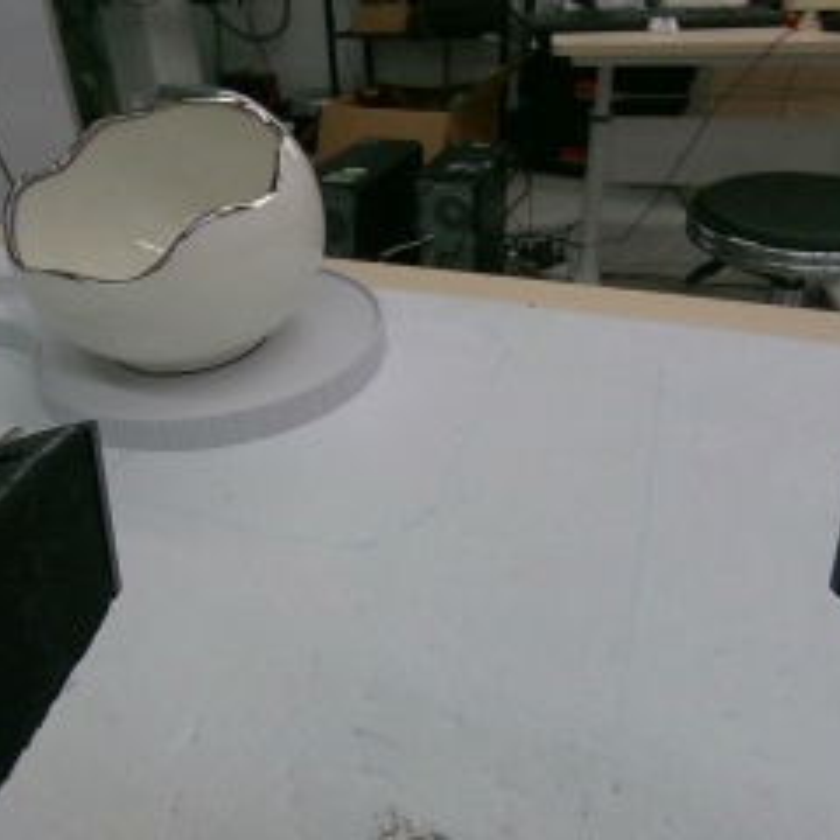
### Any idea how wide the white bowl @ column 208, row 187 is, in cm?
Approximately 12.3 centimeters.

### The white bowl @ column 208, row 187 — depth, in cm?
Approximately 36.6 centimeters.

